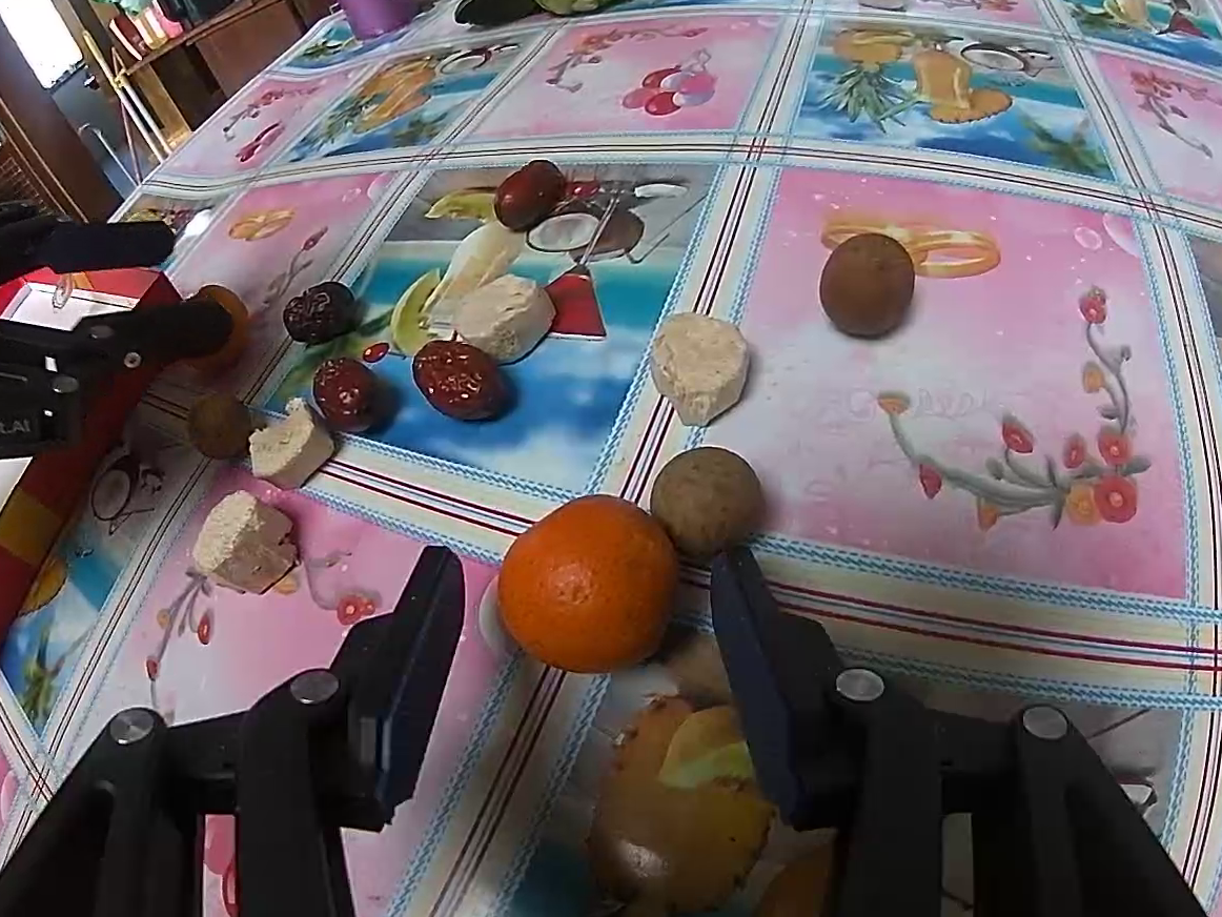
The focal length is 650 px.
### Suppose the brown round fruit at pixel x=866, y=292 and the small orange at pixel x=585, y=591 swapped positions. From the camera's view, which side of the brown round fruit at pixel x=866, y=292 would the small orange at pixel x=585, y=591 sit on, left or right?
Right.

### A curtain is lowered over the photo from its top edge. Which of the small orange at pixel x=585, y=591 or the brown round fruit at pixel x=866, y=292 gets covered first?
The brown round fruit.

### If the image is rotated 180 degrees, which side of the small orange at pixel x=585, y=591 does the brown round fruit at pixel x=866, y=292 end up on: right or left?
Left.

